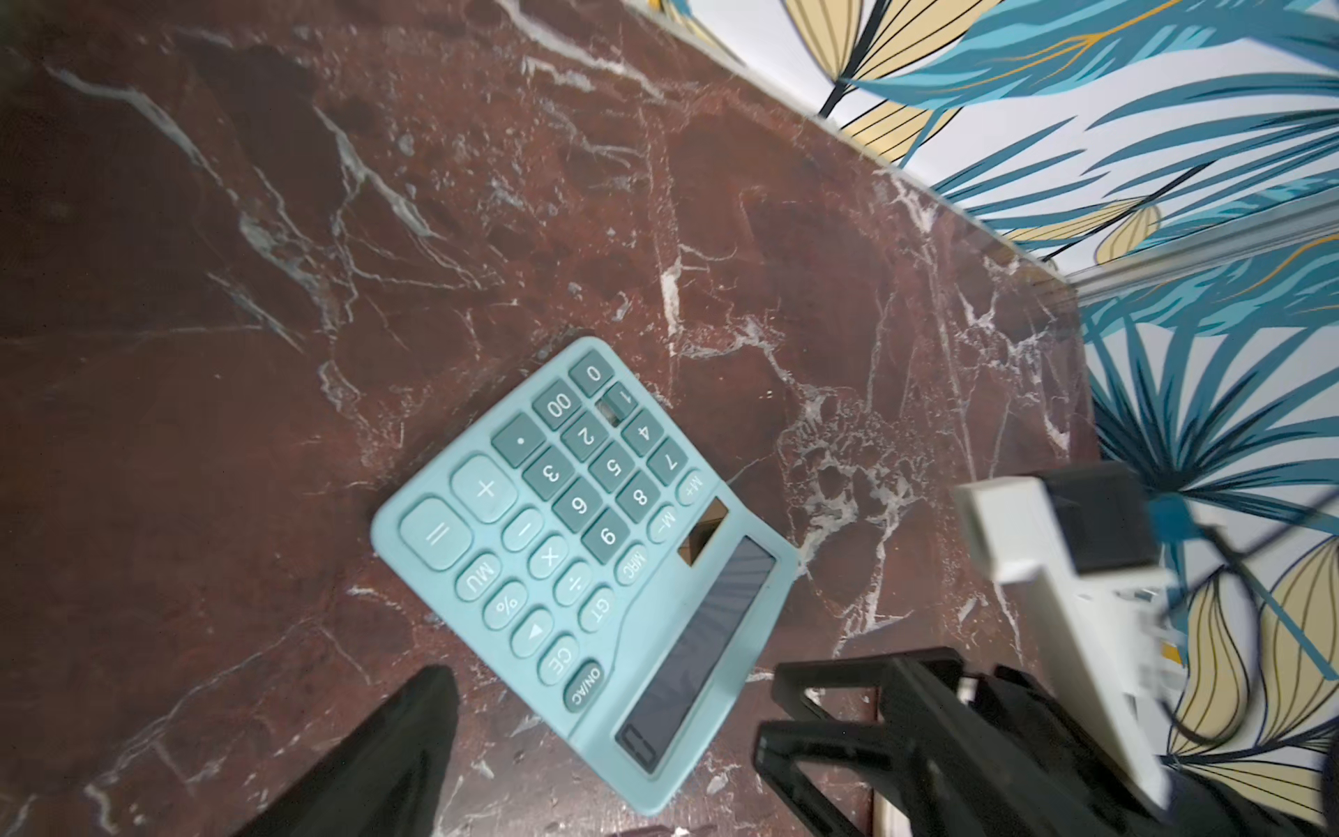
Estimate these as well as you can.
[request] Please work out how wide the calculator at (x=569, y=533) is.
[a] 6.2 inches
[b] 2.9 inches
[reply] a
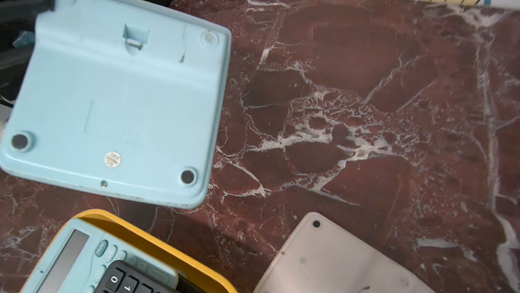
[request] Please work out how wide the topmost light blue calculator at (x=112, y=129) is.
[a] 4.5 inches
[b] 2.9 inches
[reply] a
